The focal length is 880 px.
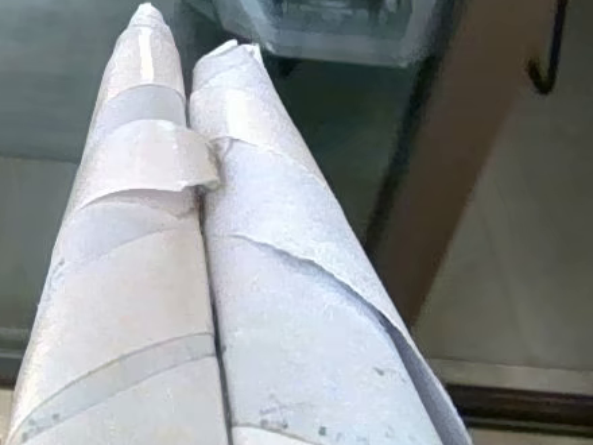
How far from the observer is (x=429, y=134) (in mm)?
1070

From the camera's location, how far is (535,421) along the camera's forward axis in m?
1.552

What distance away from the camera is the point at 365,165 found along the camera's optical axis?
3.724 feet

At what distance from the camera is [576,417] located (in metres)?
1.562

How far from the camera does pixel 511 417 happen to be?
5.078ft

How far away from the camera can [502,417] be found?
1.546m

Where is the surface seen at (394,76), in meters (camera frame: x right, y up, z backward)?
(0.105, 0.166, -1.032)

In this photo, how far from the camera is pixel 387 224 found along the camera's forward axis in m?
1.179

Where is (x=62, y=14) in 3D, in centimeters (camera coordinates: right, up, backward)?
(-25.9, 23.1, -94.1)

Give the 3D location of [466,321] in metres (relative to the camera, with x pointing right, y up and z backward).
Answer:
(0.294, -0.176, -1.708)

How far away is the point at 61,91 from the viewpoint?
3.348 feet

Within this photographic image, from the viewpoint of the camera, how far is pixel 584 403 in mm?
1569
